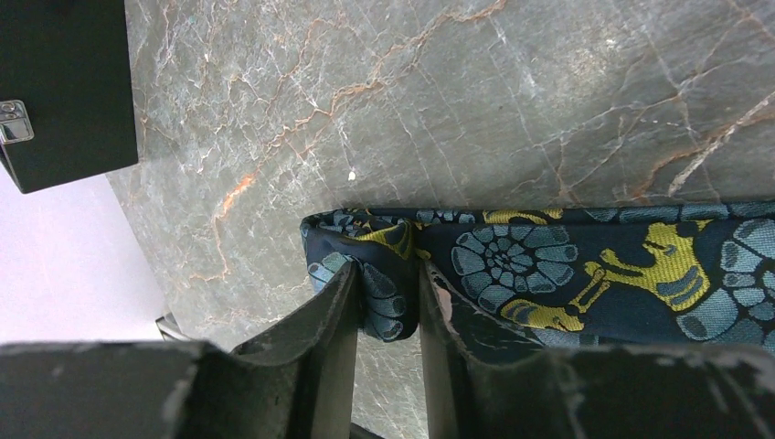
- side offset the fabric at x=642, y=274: 7 centimeters to the right
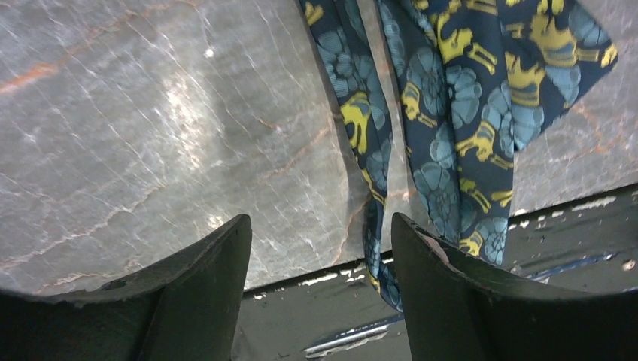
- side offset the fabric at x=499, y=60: 10 centimeters to the right
